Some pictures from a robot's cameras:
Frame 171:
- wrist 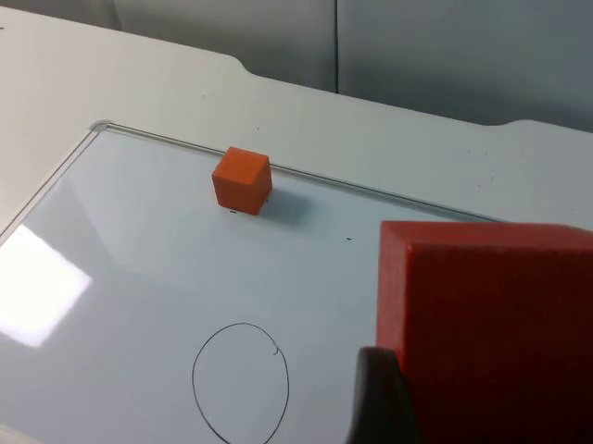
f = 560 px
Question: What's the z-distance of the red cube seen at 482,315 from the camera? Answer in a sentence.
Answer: From where the picture was taken, the red cube seen at 482,315 is about 100 millimeters away.

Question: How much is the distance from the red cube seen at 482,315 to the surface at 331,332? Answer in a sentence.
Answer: The Euclidean distance from the red cube seen at 482,315 to the surface at 331,332 measures 457 millimeters.

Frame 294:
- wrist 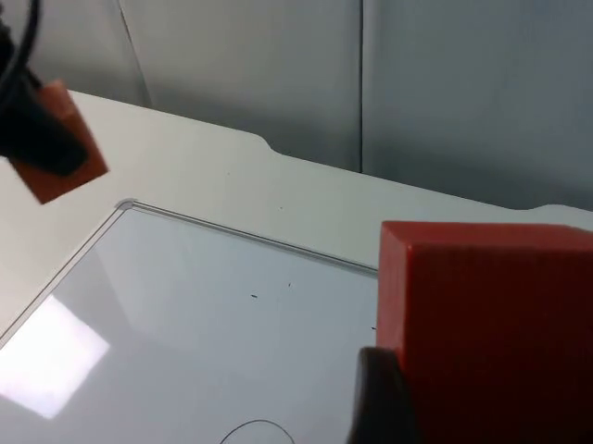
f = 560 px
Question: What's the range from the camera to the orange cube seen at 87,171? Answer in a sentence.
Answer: Seen from the camera, the orange cube seen at 87,171 lies at a depth of 369 millimeters.

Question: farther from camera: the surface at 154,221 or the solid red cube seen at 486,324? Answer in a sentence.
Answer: Out of the surface at 154,221 and the solid red cube seen at 486,324, the one further from the camera is the surface at 154,221.

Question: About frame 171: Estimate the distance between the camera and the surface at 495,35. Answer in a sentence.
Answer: The distance from the camera to the surface at 495,35 is 689 millimeters.

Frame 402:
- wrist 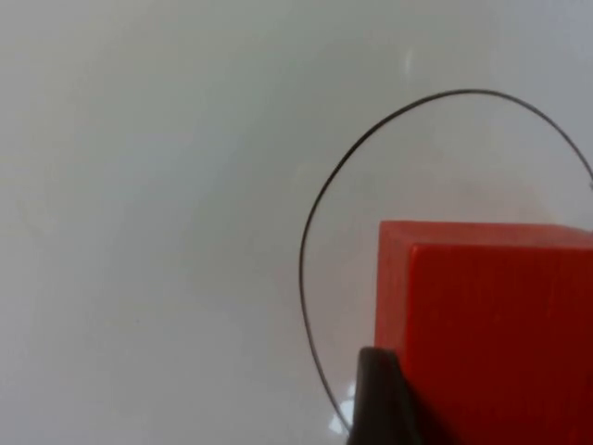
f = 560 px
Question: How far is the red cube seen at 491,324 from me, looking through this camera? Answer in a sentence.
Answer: Looking through the camera, the red cube seen at 491,324 is about 98 millimeters away.

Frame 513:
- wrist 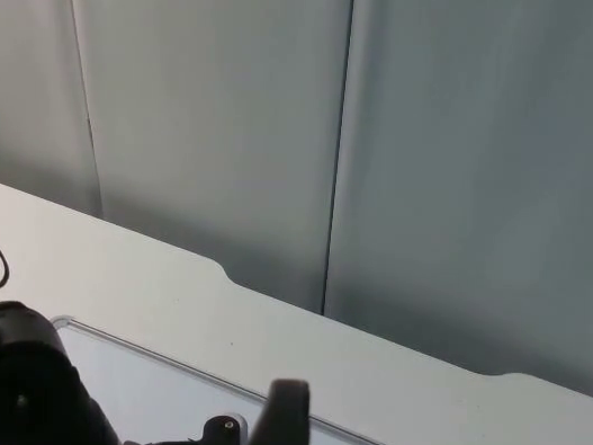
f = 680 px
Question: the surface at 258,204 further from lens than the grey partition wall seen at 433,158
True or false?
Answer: True

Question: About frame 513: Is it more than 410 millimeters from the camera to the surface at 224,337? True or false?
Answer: True

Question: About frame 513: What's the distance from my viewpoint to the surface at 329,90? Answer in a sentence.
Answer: The surface at 329,90 sits 768 millimeters from the camera.

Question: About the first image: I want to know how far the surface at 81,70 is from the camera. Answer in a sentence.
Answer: Measured from the camera, the surface at 81,70 is 842 millimeters away.

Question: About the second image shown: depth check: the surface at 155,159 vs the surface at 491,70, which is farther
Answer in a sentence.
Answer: For the surface at 155,159 versus the surface at 491,70, the deeper object is the surface at 155,159.

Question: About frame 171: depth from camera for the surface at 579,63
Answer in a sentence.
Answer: The depth of the surface at 579,63 is 675 millimeters.

